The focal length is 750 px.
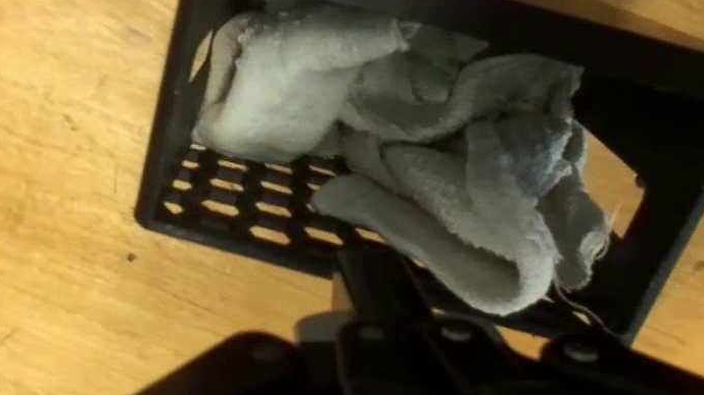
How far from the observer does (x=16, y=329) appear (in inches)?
13.66

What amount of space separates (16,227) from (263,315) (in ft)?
0.40

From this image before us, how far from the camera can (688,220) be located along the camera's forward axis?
0.20 meters

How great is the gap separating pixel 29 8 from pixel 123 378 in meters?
0.18

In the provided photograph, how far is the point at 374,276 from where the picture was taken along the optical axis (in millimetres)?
148

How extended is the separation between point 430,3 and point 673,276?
0.23m

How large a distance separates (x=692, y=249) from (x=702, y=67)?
0.608 feet

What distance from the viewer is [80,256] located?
334mm

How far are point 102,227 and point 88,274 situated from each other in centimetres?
2.6

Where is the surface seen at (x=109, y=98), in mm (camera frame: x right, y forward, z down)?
(-103, 308, -42)

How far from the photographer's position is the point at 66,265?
1.102ft

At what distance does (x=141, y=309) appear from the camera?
0.35 meters

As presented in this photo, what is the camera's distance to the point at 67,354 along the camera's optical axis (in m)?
0.35

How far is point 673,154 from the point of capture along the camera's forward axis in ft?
0.68

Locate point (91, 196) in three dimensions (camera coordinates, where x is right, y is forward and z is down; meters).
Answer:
(-0.117, 0.324, 0.000)

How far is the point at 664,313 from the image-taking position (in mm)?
357

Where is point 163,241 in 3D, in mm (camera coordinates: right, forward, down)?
(-86, 334, 20)

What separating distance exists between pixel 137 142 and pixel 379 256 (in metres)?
0.19
